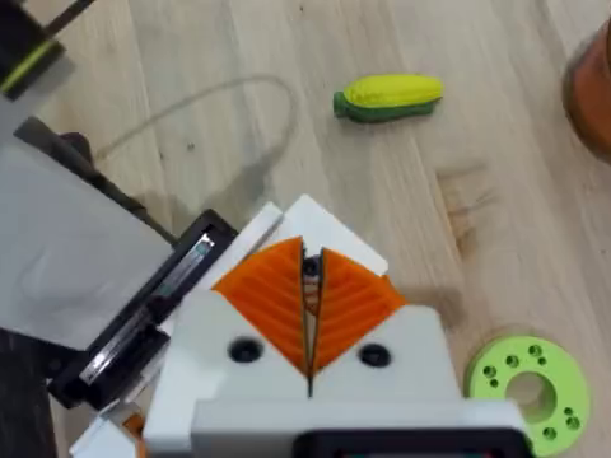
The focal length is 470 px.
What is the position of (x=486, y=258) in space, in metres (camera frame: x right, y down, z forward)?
(0.151, 0.025, 0.391)

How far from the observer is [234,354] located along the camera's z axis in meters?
0.133

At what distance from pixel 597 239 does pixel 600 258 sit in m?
0.016

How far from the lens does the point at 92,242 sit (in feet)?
0.543

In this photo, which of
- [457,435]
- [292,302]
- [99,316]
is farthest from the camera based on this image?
[99,316]

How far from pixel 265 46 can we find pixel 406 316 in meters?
0.339

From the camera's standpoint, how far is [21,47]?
109 mm

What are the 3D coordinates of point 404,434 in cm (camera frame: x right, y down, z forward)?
(2.1, 4.3, 9.9)

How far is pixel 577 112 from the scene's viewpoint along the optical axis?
388 mm

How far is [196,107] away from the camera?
16.23 inches

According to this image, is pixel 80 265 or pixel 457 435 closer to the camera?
pixel 457 435

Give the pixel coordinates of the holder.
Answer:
(266, 235)

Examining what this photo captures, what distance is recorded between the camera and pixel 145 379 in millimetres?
203

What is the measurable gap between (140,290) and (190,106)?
26.2 centimetres

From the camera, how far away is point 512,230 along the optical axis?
393 mm

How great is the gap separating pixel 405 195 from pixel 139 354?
26.8 centimetres

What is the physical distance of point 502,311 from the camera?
385 millimetres

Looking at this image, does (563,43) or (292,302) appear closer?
(292,302)
